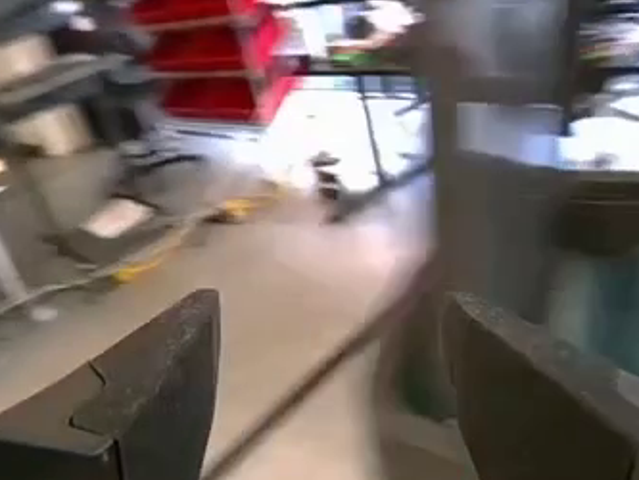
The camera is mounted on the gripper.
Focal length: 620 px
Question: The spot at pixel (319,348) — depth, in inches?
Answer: Approximately 88.2 in.

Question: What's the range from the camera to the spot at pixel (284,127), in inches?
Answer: Approximately 160.1 in.

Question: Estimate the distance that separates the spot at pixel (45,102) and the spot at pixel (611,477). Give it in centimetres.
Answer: They're about 320.1 cm apart.

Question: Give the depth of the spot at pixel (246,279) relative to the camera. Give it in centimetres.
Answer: The spot at pixel (246,279) sits about 278.2 cm away.

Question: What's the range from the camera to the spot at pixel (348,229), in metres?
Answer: Estimated at 3.015 m.

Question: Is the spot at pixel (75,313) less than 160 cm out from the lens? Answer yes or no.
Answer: no

